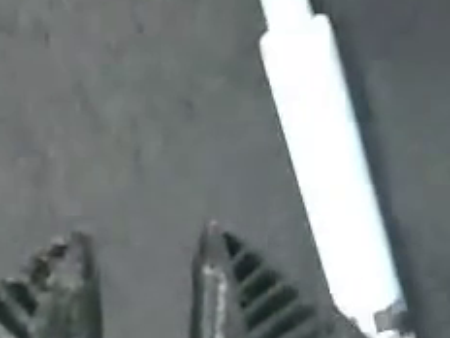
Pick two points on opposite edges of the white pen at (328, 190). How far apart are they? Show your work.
Physical span ≈ 1.4 cm
Opposite edges: (301, 198), (372, 178)
Apparent span = √((372 - 301)² + (198 - 178)²) = 74 px
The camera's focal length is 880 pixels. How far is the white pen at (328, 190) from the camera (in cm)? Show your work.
Depth = focal length × physical span / apparent span = 880 × 1.4 / 74 = 16.6 cm
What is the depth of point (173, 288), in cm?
17.4
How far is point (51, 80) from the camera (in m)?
0.169
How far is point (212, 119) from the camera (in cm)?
16.6
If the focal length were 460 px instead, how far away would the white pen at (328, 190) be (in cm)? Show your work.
Depth = focal length × physical span / apparent span = 460 × 1.4 / 74 = 8.7 cm
